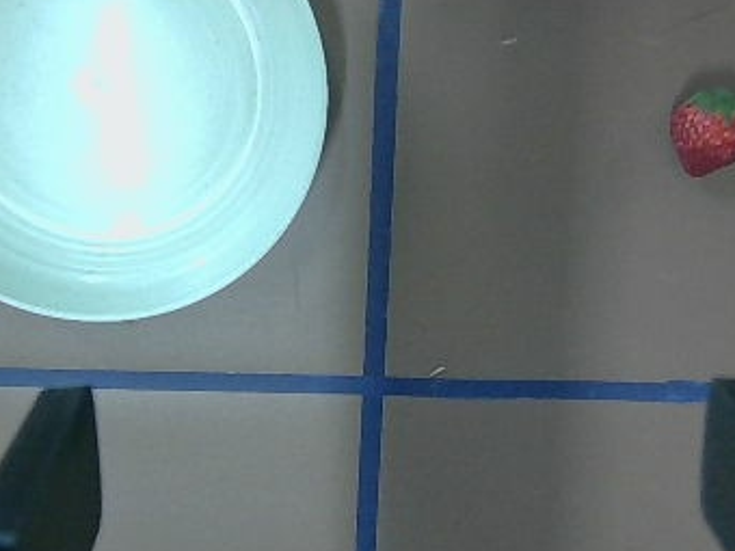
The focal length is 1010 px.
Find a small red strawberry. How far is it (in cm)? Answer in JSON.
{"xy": [710, 128], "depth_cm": 41.3}
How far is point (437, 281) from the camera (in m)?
0.459
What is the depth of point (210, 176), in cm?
43.8
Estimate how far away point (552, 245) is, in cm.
45.4
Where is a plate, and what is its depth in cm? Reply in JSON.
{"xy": [85, 87], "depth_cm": 42.9}
